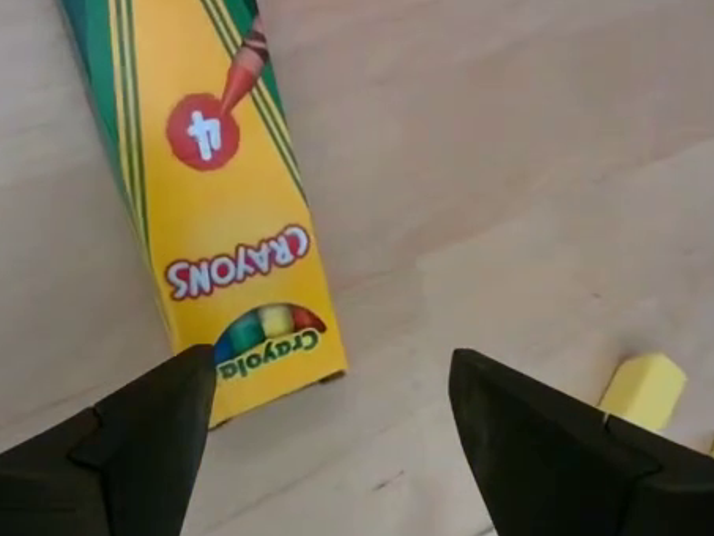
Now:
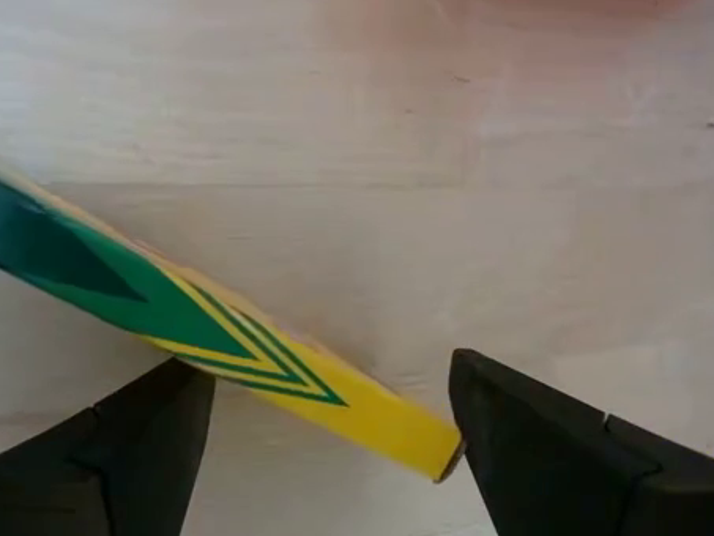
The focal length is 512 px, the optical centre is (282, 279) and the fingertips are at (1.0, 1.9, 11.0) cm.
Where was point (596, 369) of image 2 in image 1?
[463, 260]
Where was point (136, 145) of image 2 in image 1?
out of view
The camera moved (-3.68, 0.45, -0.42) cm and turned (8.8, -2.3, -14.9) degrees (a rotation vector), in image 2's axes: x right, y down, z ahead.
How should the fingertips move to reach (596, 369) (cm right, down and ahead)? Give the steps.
Same point in image 1: (463, 260)
Lens distortion: small
Without the rotation = (463, 260) rotated by (-8.8, 2.3, 14.9) degrees = (477, 390)
Disparity in x = 477 - 596 = -119 px
Pixels from centre = 477 - 282 = 195 px
Depth = (focal length * move right - pixels from centre * move ahead) / disparity = (512 * (-3.68) - 195 * (-0.42)) / (-119) = (-1884.16 - (-81.9)) / (-119) = -1802.26 / (-119) = 15.1 cm
Right of the camera = (x - centre x) * depth / focal length = (596 - 282) * 15.1 / 512 = 9.3 cm
Down from the camera = (y - centre y) * depth / focal length = (369 - 279) * 15.1 / 512 = 2.7 cm
From the fingertips = (right, down, depth) - fingertips = (9.3, 2.7, 15.1) - (1.0, 1.9, 11.0) = (8.3, 0.8, 4.1) cm
Would the fingertips close on that exact spot? no
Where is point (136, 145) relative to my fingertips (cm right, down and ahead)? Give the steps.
Same point in image 1: out of view, so can't triangulate
Estimated depth ~ 10.5 cm
Right of the camera = (x - centre x) * depth / focal length = (136 - 282) * 10.5 / 512 = -3.0 cm
Down from the camera = (y - centre y) * depth / focal length = (145 - 279) * 10.5 / 512 = -2.7 cm
From the fingertips = (right, down, depth) - fingertips = (-3.0, -2.7, 10.5) - (1.0, 1.9, 11.0) = (-4.0, -4.6, -0.5) cm
Would the fingertips close on that exact spot? no
